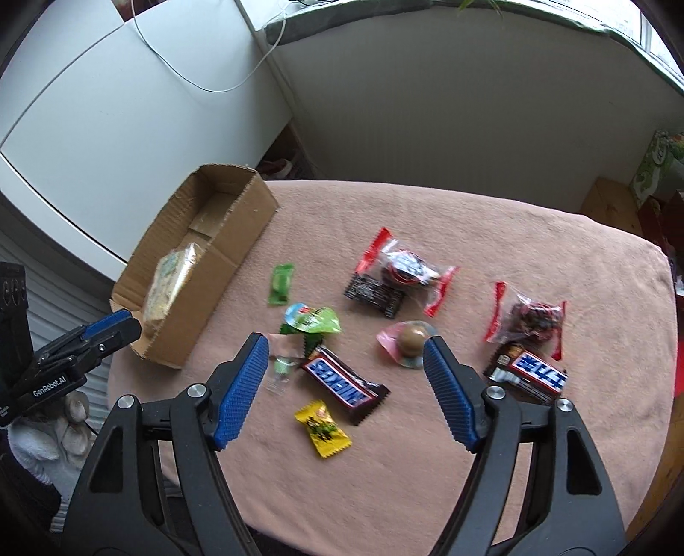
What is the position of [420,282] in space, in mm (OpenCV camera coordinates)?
(62, 10, 208)

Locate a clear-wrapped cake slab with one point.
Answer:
(169,282)

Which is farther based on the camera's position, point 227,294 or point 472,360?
point 227,294

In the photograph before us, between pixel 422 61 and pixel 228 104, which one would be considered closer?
pixel 422 61

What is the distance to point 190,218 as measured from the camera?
0.369 metres

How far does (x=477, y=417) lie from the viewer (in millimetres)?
63

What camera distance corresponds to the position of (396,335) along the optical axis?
0.216m

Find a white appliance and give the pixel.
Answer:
(107, 128)

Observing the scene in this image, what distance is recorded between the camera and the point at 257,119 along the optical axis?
1.922ft

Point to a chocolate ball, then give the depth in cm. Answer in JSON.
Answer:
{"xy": [412, 339], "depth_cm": 20.1}

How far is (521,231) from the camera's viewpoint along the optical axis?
22.5 cm

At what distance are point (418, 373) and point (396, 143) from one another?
687 millimetres

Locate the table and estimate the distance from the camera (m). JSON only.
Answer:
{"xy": [406, 470], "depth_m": 0.164}

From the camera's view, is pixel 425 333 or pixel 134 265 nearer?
pixel 425 333

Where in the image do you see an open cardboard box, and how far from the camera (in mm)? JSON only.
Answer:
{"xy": [240, 223], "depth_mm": 277}

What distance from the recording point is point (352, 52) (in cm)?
46.8

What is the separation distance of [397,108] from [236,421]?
28.57 inches

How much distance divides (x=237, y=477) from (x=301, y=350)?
0.157 m

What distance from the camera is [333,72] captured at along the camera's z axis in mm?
538

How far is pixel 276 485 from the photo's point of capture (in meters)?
0.178

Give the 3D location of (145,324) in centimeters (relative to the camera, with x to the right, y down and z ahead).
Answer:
(-25.2, 6.9, 26.1)

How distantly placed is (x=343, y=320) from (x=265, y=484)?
183mm

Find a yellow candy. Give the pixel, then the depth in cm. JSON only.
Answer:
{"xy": [323, 430], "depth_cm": 18.8}
